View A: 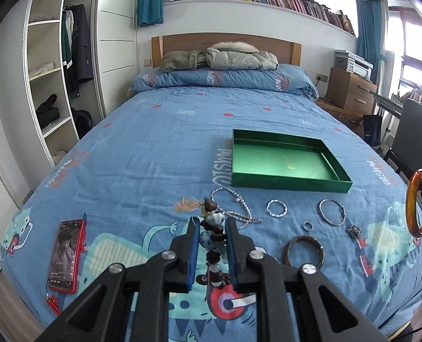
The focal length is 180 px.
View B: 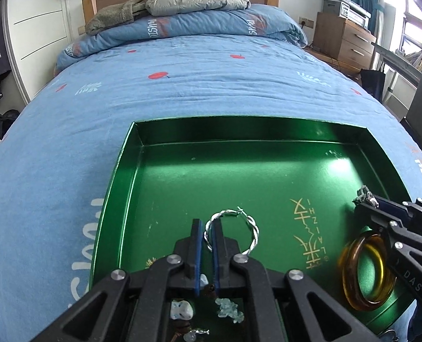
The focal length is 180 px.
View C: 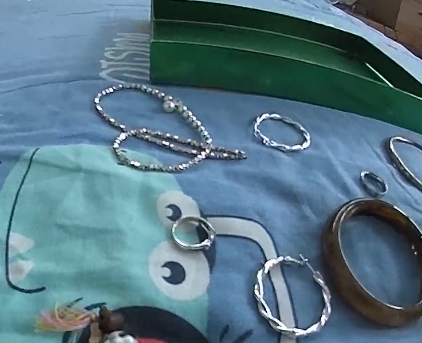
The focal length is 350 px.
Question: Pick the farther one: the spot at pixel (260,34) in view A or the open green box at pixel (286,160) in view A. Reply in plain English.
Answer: That would be the spot at pixel (260,34) in view A.

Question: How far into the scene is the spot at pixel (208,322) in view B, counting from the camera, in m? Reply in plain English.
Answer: Its depth is about 0.084 m.

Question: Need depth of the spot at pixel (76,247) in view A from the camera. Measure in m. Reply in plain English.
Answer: About 0.232 m.

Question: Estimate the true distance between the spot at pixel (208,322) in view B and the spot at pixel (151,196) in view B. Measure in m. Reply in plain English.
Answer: About 0.109 m, straight-line.

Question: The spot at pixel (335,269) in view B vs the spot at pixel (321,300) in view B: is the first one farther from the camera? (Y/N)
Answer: Y

